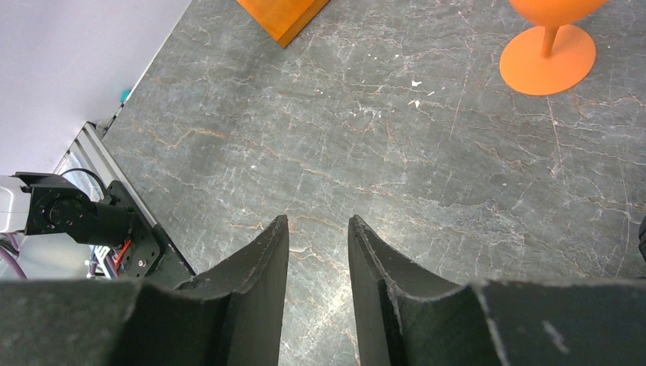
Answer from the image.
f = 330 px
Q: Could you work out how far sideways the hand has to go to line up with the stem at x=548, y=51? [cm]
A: 20.7 cm right
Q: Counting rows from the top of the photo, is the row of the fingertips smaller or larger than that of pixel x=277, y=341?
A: smaller
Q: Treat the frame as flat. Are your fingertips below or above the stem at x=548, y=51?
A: below
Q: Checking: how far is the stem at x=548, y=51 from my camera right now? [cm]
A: 29.5 cm
